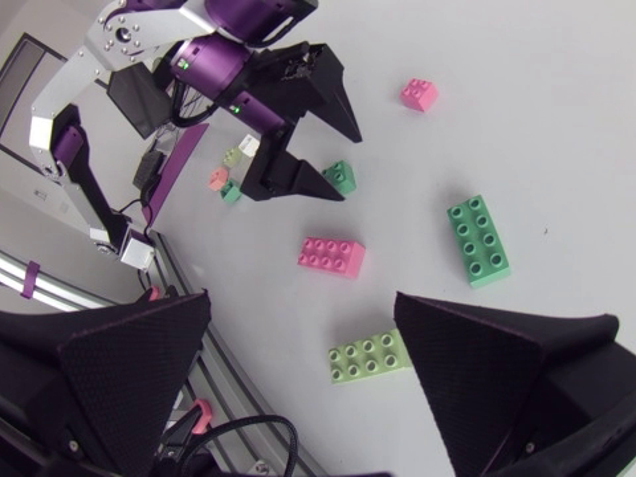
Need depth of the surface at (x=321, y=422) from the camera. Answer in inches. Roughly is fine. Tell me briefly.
The surface at (x=321, y=422) sits 9 inches from the camera.

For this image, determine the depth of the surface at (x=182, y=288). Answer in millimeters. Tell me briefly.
The estimated depth of the surface at (x=182, y=288) from the camera is 443 millimeters.

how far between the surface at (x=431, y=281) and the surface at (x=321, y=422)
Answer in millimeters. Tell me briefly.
The surface at (x=321, y=422) lies at a distance from the surface at (x=431, y=281) of about 156 millimeters.

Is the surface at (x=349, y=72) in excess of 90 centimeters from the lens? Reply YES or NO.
NO

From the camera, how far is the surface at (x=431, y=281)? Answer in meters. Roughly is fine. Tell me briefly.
From the viewpoint of this photo, the surface at (x=431, y=281) is 0.23 meters away.

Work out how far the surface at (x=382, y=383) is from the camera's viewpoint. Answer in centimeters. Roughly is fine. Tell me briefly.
The depth of the surface at (x=382, y=383) is 22 centimeters.

